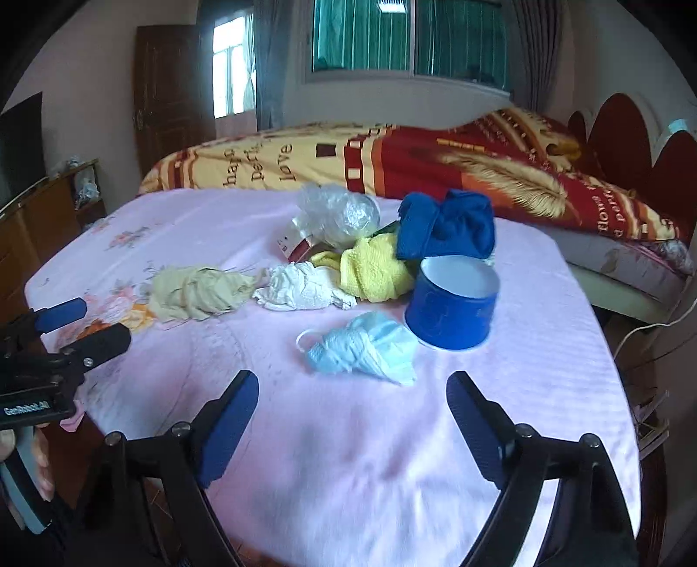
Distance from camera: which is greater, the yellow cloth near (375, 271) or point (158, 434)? the yellow cloth near (375, 271)
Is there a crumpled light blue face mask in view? yes
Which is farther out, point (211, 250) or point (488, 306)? point (211, 250)
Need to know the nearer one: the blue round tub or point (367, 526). point (367, 526)
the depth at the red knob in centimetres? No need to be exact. I don't see a red knob.
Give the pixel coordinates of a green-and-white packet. The camera can't see the green-and-white packet from here.
